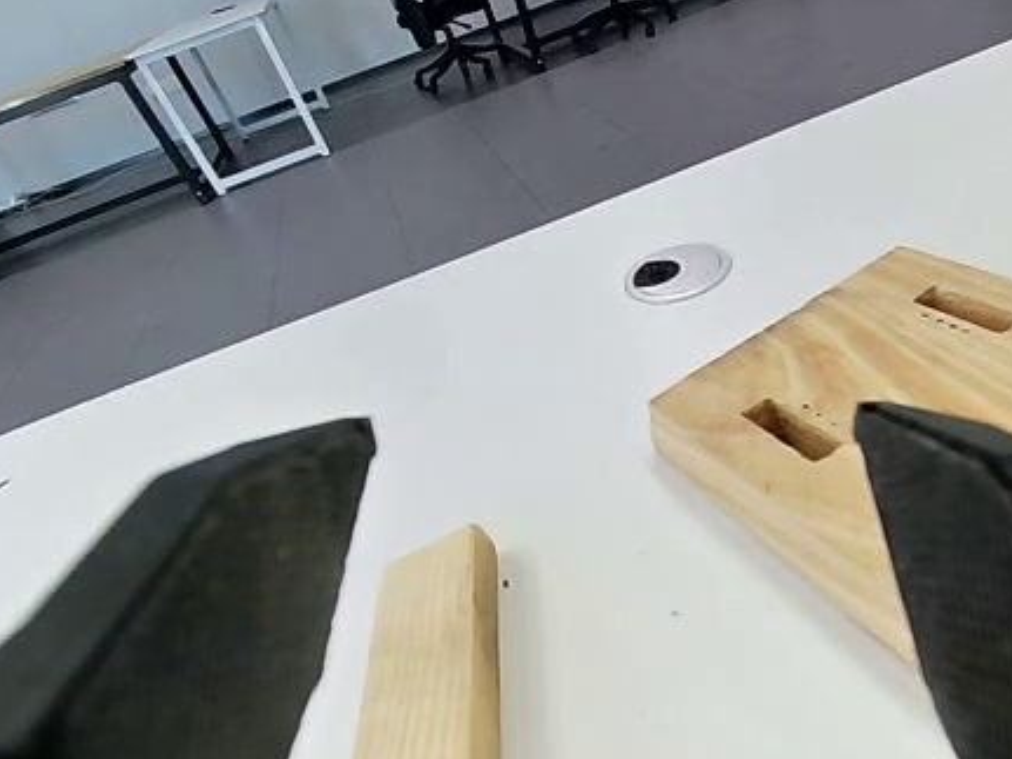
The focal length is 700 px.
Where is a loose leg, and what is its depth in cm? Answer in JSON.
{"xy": [426, 746], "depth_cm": 18.8}
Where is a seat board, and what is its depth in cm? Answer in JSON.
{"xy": [1008, 393], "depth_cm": 22.0}
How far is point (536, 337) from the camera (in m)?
0.376
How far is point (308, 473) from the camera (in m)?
0.081
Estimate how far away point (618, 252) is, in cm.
41.8
